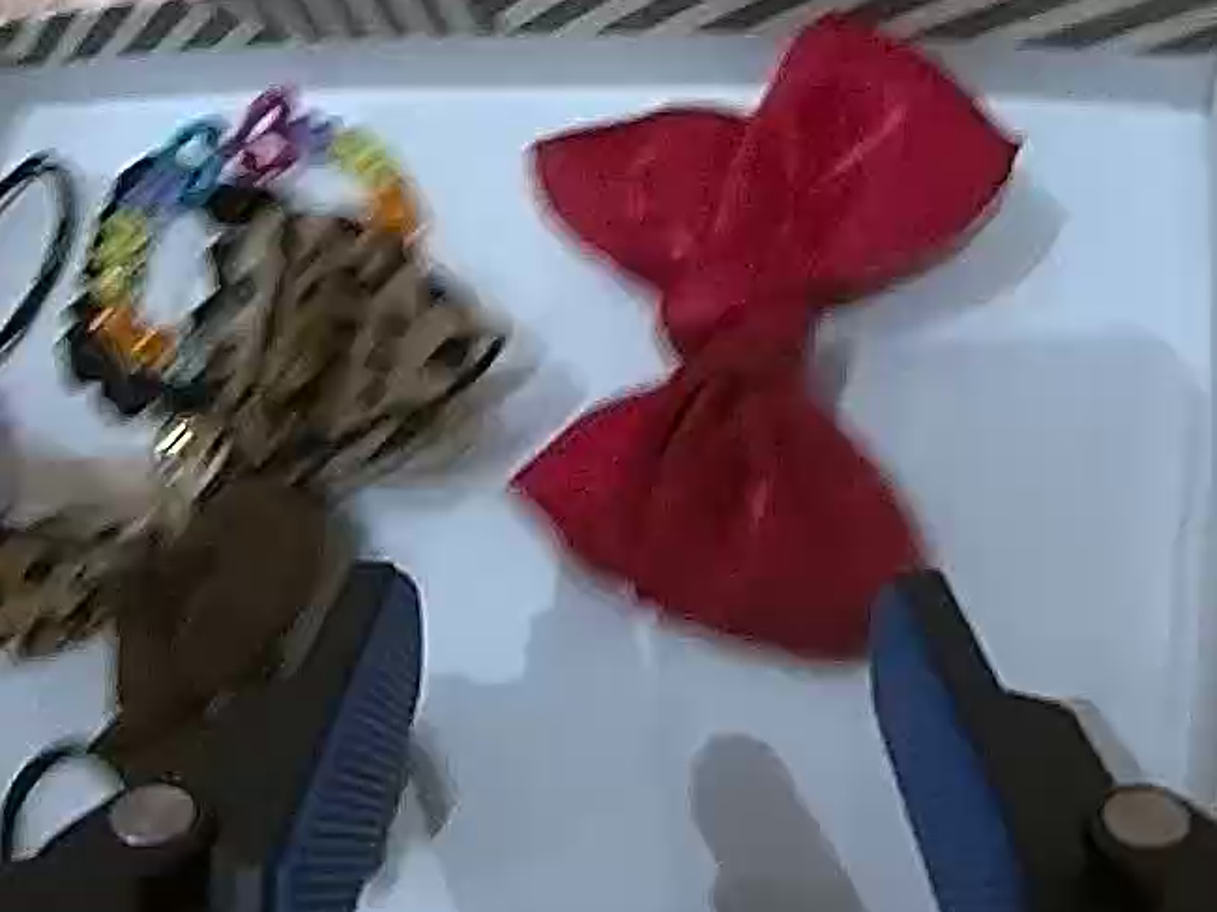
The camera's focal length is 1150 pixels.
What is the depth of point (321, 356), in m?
0.193
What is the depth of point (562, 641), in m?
0.188
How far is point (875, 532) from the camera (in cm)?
16.8
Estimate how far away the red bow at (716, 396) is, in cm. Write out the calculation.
Actual size ≈ 10.4 cm
Edges: (665, 617), (803, 30)
Size in pixels = √((803 − 665)² + (617 − 30)²) = 603 px
Distance from the camera = focal length × actual size ÷ size in pixels = 1150 × 10.4 ÷ 603 = 19.8 cm
